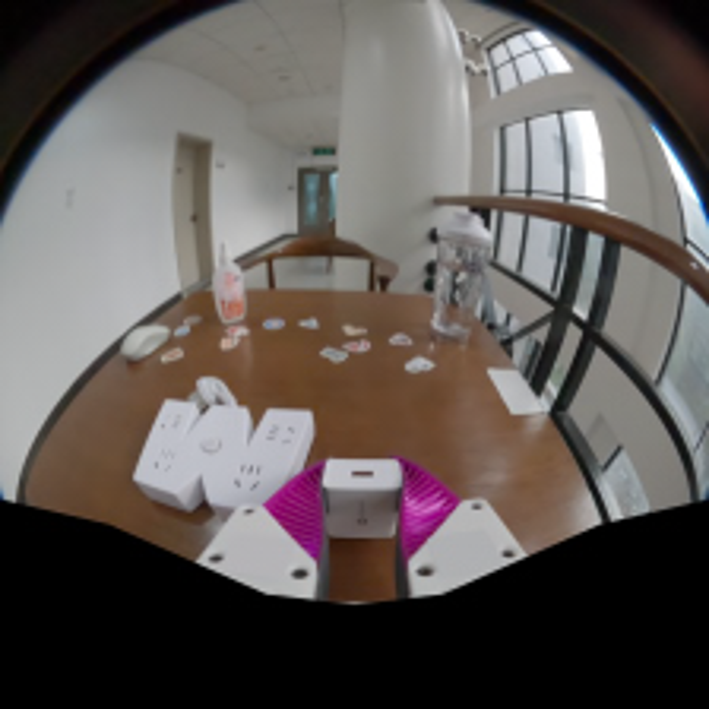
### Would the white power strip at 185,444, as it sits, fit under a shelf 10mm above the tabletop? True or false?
false

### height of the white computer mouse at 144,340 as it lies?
37mm

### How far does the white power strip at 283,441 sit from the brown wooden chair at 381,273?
694mm

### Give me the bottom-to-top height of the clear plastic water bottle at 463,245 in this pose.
197mm

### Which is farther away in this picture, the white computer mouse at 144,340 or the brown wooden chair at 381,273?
the brown wooden chair

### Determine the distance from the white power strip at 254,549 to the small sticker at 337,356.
328mm

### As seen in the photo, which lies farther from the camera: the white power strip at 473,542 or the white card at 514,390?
the white card

